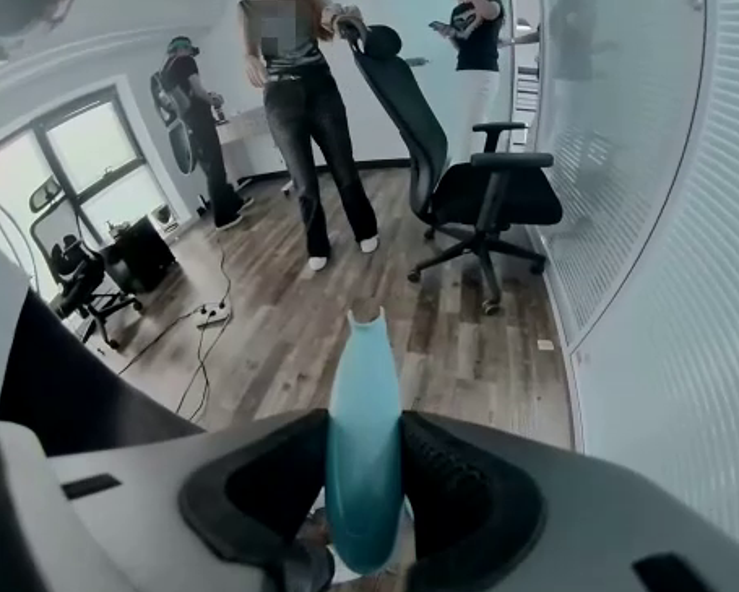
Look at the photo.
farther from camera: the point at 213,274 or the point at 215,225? I'd go with the point at 215,225.
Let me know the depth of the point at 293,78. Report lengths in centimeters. 87.7 centimetres.
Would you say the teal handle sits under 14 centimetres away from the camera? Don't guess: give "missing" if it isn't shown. Yes.
